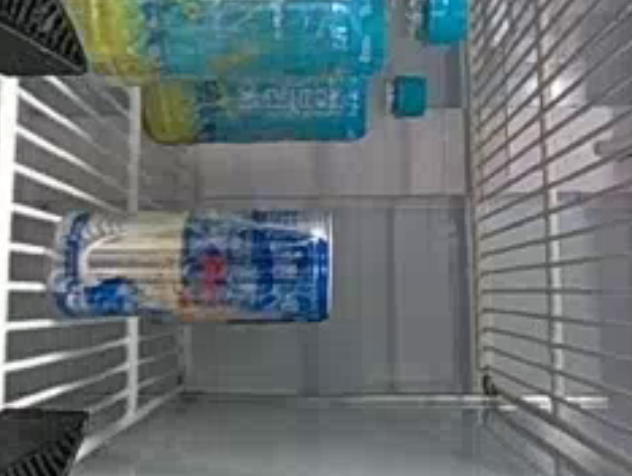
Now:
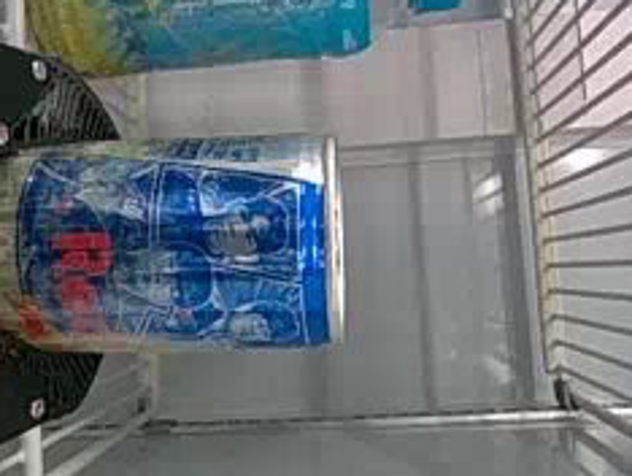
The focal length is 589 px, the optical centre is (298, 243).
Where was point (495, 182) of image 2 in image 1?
[450, 227]
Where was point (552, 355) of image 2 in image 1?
[482, 356]
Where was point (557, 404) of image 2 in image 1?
[483, 391]
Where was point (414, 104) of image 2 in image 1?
[393, 167]
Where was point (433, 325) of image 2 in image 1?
[398, 331]
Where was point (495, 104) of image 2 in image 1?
[452, 171]
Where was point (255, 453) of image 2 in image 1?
[266, 412]
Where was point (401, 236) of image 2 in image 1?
[378, 264]
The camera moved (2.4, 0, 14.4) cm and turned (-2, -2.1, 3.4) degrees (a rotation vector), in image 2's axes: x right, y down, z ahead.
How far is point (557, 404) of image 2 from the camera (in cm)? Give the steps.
Same point in image 1: (483, 391)
Lens distortion: small
Without the rotation = (483, 391) rotated by (2, 2.1, -3.4) degrees = (513, 359)
Shift in y = 359 - 404 = -45 px
Pixels from centre = 359 - 243 = 116 px
Depth = (focal length * move down - pixels from centre * move ahead) / shift = (589 * 0 - 116 * 14.4) / (-45) = (0 - 1670.4) / (-45) = -1670.4 / (-45) = 37.1 cm
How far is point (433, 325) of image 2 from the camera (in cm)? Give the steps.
Same point in image 1: (398, 331)
Lens distortion: small
Without the rotation = (398, 331) rotated by (2, 2.1, -3.4) degrees = (424, 304)
Shift in y = 304 - 325 = -21 px
Pixels from centre = 304 - 243 = 61 px
Depth = (focal length * move down - pixels from centre * move ahead) / shift = (589 * 0 - 61 * 14.4) / (-21) = (0 - 878.4) / (-21) = -878.4 / (-21) = 41.8 cm
